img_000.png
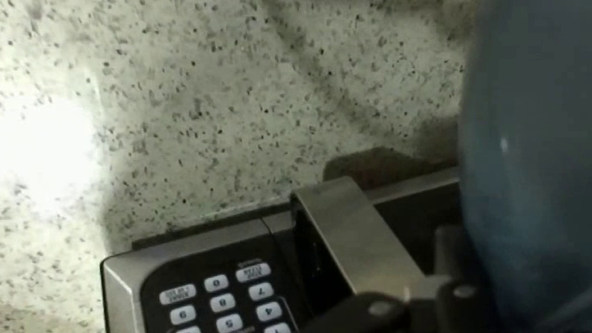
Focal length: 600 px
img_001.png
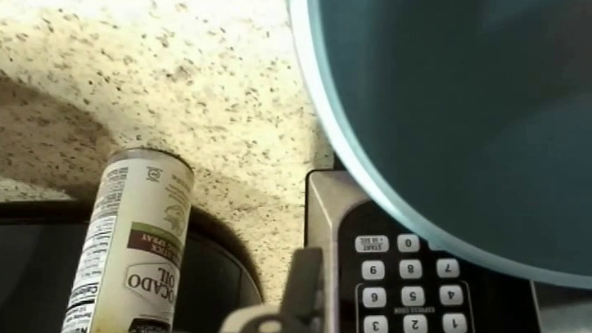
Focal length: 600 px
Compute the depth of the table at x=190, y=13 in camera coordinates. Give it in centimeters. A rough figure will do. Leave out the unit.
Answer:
28
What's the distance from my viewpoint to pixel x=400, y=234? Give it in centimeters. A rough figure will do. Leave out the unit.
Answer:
30
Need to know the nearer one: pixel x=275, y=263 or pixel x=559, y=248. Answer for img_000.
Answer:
pixel x=559, y=248
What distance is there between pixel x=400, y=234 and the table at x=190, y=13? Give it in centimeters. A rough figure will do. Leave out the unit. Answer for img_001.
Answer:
14
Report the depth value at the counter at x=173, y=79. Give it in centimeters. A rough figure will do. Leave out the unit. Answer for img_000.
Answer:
32
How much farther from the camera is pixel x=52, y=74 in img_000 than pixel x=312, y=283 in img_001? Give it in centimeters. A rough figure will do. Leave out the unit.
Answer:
17
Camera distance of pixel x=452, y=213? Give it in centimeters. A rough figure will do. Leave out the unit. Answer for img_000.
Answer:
33
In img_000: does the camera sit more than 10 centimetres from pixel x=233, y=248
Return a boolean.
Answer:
true
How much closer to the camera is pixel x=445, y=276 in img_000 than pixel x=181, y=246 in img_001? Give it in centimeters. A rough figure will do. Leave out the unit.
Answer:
22
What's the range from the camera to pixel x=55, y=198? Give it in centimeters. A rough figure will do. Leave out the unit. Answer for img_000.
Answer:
33
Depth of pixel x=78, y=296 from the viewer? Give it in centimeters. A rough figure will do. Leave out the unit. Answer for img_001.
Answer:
31
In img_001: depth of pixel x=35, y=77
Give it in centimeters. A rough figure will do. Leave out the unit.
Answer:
32
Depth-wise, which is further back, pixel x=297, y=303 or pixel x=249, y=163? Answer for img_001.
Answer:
pixel x=249, y=163
